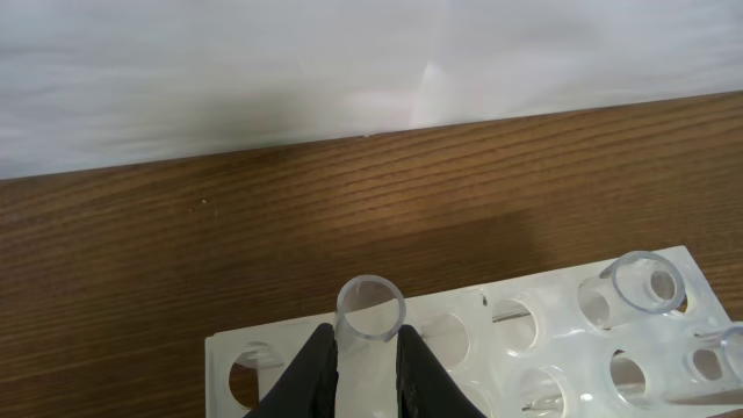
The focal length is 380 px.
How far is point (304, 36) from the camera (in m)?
0.195
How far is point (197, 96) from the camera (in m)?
0.216
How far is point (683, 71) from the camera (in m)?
0.280
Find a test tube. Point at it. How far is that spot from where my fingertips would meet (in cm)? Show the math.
Where the fingertips would meet: at (364, 348), depth ≈ 9.7 cm
Test tube: at (635, 290), depth ≈ 13.4 cm
Forward = object depth - fingertip depth = 13.4 - 9.7 = 3.7 cm
Right of the fingertips ≈ 9.8 cm
Down from the fingertips ≈ -0.7 cm
Total distance = sqrt(forward^2 + right^2 + down^2) = sqrt(3.7^2 + 9.8^2 + (-0.7)^2) = 10.5 cm
